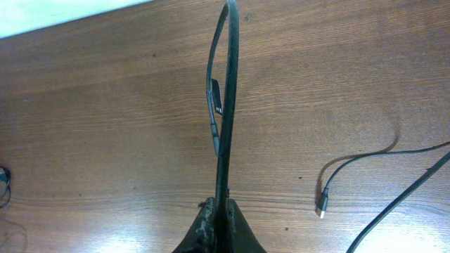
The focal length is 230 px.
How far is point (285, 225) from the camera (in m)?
0.38
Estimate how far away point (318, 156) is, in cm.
37.3
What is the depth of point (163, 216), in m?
0.44
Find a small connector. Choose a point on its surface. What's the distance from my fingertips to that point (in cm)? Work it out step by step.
Where the fingertips would meet: at (222, 209), depth ≈ 9.5 cm
Small connector: at (320, 209), depth ≈ 37.0 cm
Forward = object depth − fingertip depth = 37.0 − 9.5 = 27.5 cm
Right of the fingertips ≈ 16.0 cm
Down from the fingertips ≈ 10.2 cm
Straight-line distance = √(forward² + right² + down²) = √(27.5² + 16.0² + 10.2²) = 33.4 cm
